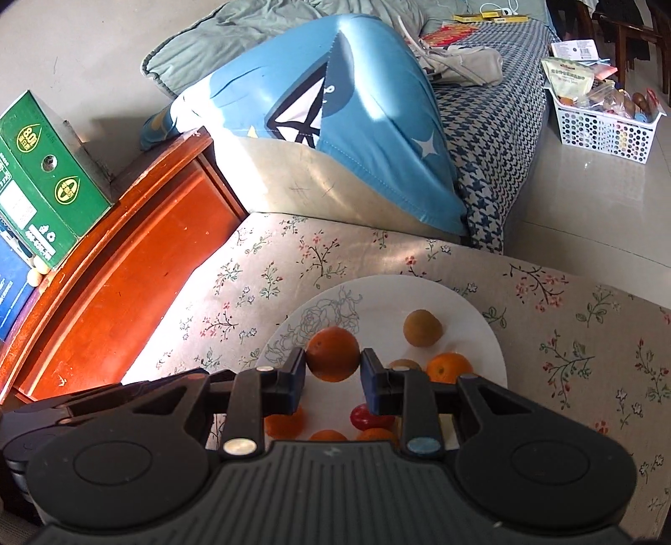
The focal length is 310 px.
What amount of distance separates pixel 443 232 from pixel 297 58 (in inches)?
8.21

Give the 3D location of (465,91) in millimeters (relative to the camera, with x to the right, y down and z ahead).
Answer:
(219, -309, 405)

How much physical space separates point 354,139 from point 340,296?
5.36 inches

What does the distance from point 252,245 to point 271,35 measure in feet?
1.889

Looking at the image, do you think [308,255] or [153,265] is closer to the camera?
[308,255]

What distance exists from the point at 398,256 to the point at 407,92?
5.81 inches

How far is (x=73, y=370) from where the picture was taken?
308mm

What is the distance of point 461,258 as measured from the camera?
25.6cm

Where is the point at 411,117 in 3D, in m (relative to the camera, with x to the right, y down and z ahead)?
(0.062, -0.127, 0.211)

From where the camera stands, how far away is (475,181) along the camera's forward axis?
1.011 feet

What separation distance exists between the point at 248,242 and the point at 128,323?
207 millimetres

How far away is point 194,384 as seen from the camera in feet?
0.272

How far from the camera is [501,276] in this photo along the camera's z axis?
0.754ft

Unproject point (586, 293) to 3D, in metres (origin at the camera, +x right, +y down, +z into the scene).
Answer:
(0.204, 0.009, 0.186)

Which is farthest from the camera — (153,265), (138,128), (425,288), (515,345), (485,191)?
(138,128)

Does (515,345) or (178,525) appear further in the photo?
(515,345)

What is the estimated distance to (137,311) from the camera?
37.4cm

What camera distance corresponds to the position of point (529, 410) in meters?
0.062

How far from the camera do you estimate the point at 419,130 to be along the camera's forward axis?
219 mm

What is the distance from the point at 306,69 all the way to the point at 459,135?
0.693ft

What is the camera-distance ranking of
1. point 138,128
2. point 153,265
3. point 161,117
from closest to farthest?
1. point 153,265
2. point 161,117
3. point 138,128

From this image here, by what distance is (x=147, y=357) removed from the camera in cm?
36.5

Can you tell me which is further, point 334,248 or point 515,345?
point 334,248
